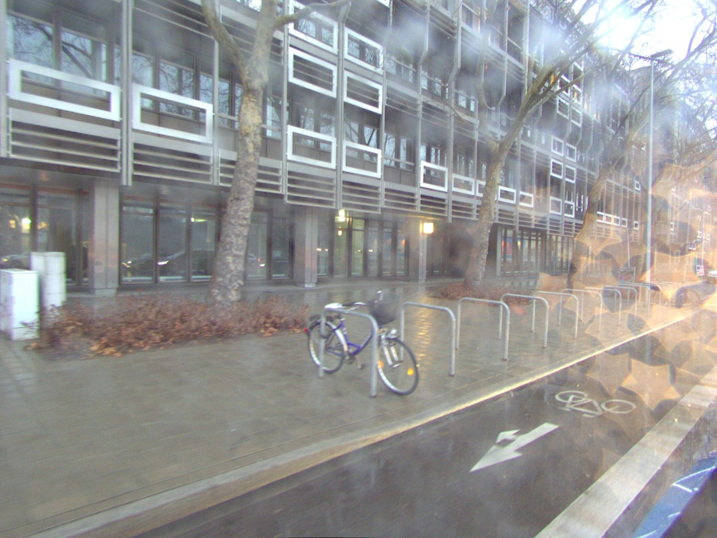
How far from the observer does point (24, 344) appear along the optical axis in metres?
6.18

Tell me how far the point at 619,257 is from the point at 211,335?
49258mm

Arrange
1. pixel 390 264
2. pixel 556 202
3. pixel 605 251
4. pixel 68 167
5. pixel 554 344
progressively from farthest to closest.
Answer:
pixel 605 251, pixel 556 202, pixel 390 264, pixel 68 167, pixel 554 344

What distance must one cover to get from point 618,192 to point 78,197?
157 ft

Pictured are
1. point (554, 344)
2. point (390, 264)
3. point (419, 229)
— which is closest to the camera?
point (554, 344)

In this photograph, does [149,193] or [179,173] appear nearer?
[179,173]

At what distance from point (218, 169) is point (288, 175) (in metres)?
2.55

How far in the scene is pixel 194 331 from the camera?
269 inches

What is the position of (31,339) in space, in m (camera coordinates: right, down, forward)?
(-4.93, 1.02, 6.40)

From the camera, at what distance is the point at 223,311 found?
23.7ft

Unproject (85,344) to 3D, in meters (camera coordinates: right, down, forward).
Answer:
(-3.66, 0.97, 5.75)

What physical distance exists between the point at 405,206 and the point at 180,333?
13.7 m

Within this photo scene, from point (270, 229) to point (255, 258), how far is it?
1472 mm

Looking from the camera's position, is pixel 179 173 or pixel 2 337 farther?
pixel 179 173

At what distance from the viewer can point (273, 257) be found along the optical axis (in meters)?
19.2

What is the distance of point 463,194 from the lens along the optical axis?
80.7 feet

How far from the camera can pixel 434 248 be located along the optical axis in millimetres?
30954

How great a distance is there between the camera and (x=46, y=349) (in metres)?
5.86

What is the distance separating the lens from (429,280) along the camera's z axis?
76.6ft

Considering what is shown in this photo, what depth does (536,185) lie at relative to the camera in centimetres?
2895

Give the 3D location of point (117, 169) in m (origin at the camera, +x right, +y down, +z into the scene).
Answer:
(-5.95, -2.35, 10.60)

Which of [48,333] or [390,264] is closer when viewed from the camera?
[48,333]

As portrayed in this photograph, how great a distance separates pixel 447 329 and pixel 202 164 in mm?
8900
